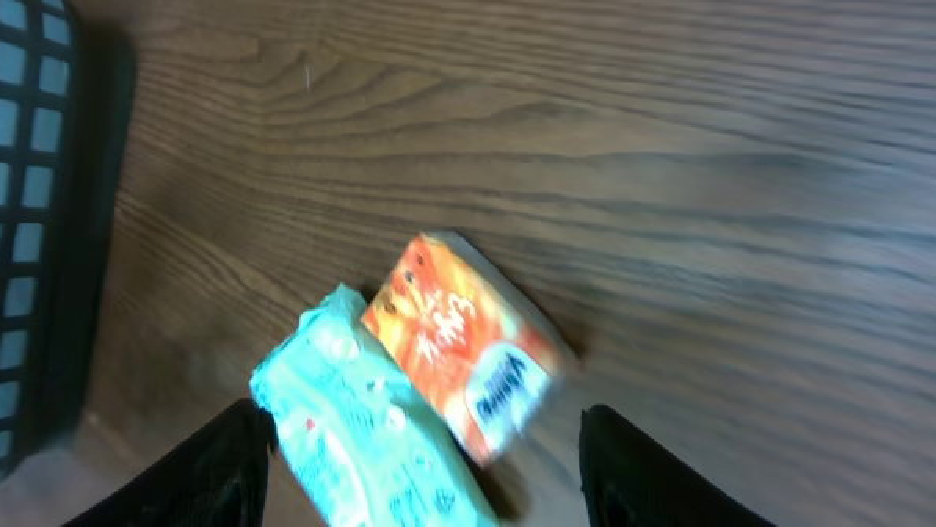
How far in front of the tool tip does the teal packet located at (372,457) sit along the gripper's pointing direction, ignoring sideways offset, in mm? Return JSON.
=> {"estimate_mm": 84}
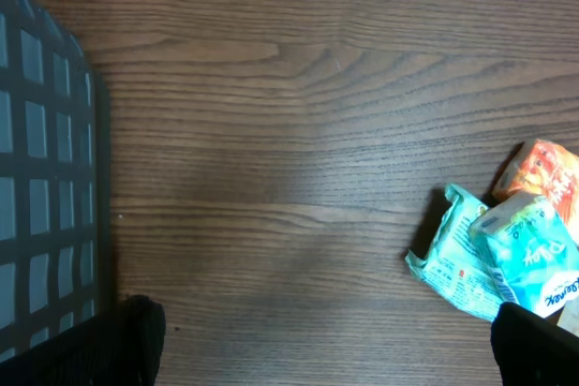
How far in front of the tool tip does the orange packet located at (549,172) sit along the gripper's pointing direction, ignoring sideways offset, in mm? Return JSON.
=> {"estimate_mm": 162}
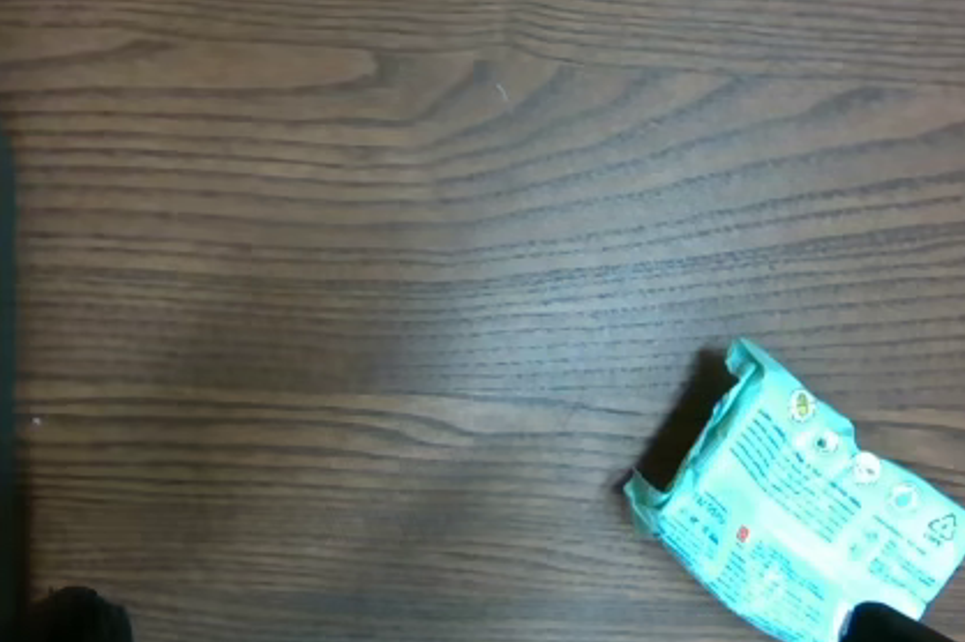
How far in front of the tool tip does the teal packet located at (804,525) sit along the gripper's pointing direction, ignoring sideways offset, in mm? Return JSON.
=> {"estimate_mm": 132}
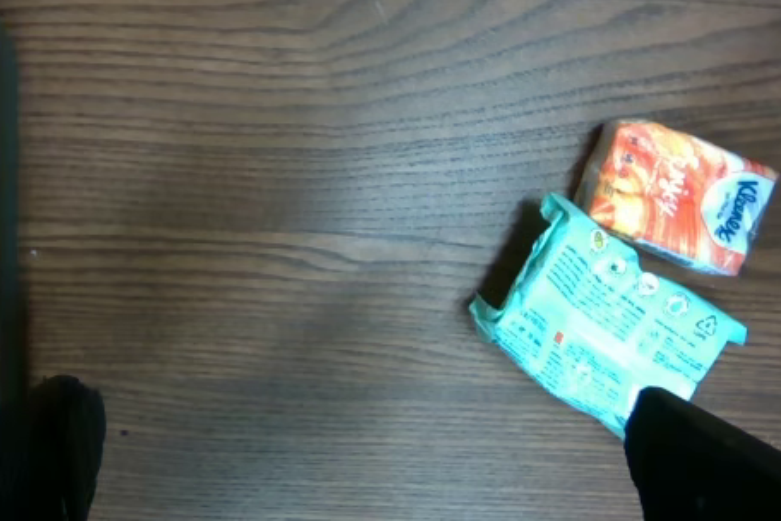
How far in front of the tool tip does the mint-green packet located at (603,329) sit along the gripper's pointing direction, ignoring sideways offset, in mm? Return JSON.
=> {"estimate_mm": 132}
